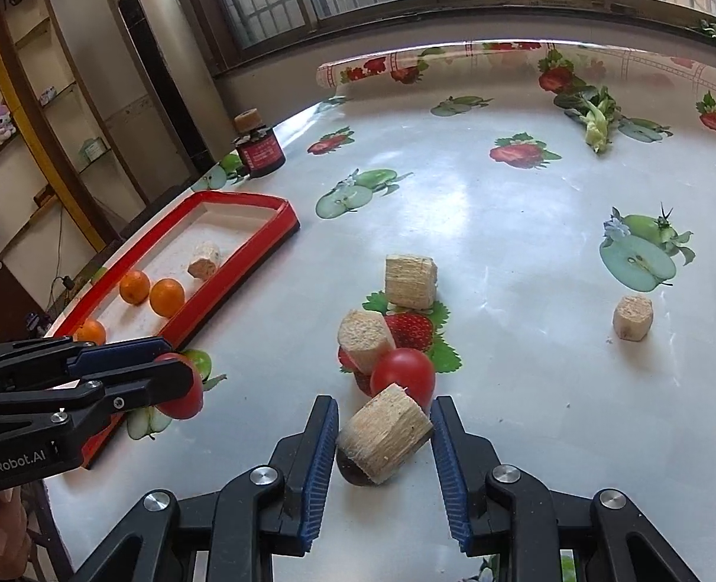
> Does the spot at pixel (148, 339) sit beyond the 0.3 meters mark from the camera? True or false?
False
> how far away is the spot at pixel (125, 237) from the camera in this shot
About 1.456 meters
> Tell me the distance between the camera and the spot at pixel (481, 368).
About 0.186 meters
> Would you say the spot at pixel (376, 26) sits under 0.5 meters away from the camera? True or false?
False
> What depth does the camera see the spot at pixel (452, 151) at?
About 0.371 meters
